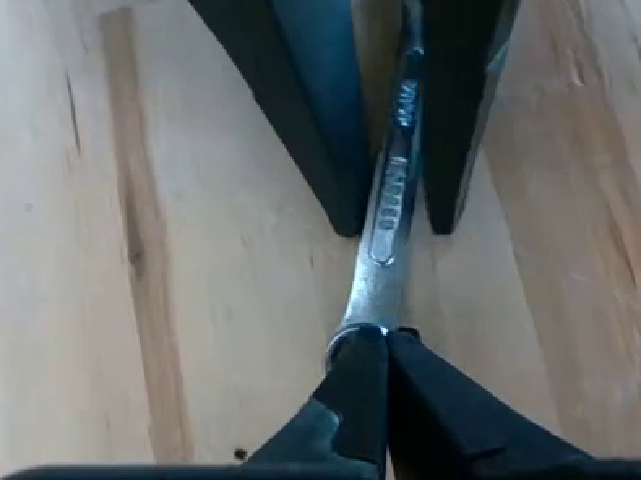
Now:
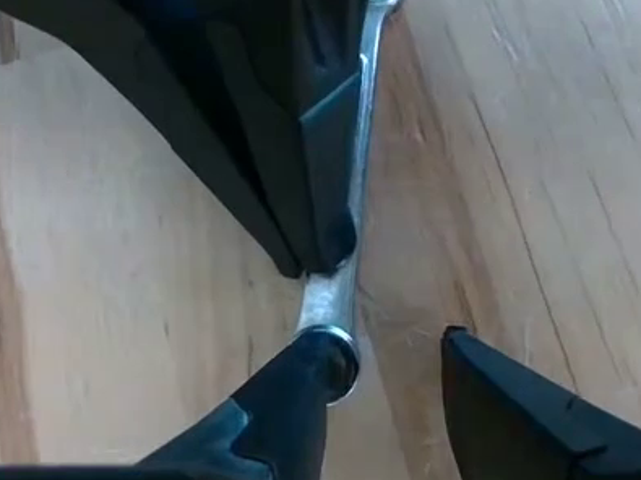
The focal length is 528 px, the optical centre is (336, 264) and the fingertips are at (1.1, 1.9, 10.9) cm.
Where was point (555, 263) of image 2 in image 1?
out of view
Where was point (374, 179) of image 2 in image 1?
[528, 122]
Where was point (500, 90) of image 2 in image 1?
out of view
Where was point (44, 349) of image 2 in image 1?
[189, 275]
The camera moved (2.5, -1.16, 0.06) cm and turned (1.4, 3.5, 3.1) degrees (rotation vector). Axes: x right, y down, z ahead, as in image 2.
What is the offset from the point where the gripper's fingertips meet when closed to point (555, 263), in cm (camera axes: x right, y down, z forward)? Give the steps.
In image 1: out of view, so can't triangulate
Depth ≈ 11.0 cm
Right of the camera = (x - centre x) · depth / focal length = (555 - 336) · 11.0 / 528 = 4.6 cm
Down from the camera = (y - centre y) · depth / focal length = (263 - 264) · 11.0 / 528 = 0.0 cm
Offset = (right, down, depth) - fingertips = (4.6, 0.0, 11.0) - (1.1, 1.9, 10.9) = (3.5, -1.9, 0.1) cm
Would the fingertips close on that exact spot? maybe
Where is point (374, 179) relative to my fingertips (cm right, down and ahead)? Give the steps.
In image 1: (528, 122)
Lens distortion: small
With the camera's turn undone = (528, 122) rotated by (-1.4, -3.5, -3.1) degrees = (484, 129)
Parallax in x = 484 - 374 = 110 px
Pixels from centre = 484 - 336 = 148 px
Depth = (focal length · move right - pixels from centre · move ahead) / parallax = (528 · 2.5 - 148 · 0.06) / 110 = (1320 - 8.88) / 110 = 1311.12 / 110 = 11.9 cm
Right of the camera = (x - centre x) · depth / focal length = (374 - 336) · 11.9 / 528 = 0.9 cm
Down from the camera = (y - centre y) · depth / focal length = (179 - 264) · 11.9 / 528 = -1.9 cm
Offset = (right, down, depth) - fingertips = (0.9, -1.9, 11.9) - (1.1, 1.9, 10.9) = (-0.2, -3.8, 1.0) cm
Would the fingertips close on that exact spot? no
